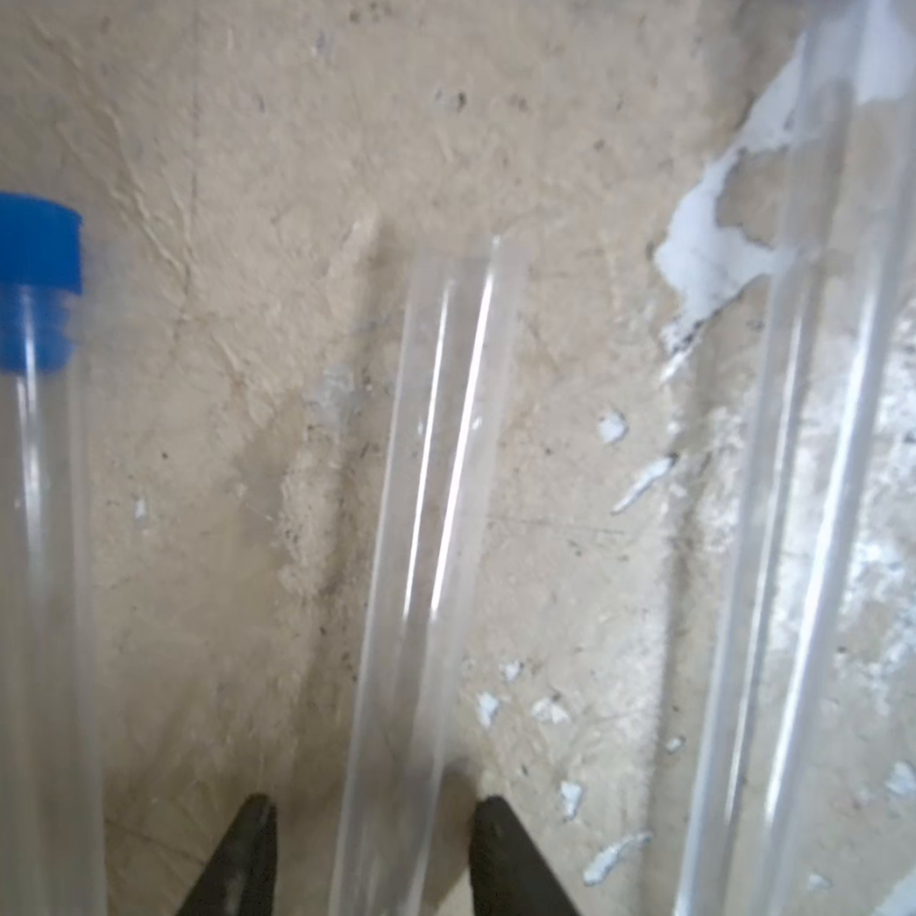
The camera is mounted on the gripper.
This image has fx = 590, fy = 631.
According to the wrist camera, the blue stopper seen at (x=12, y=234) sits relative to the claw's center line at 3 inches up.
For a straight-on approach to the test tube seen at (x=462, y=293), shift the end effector 1 inch right and 3 inches up.
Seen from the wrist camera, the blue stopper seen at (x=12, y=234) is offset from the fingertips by 2 inches left.
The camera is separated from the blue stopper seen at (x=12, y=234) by 3 inches.
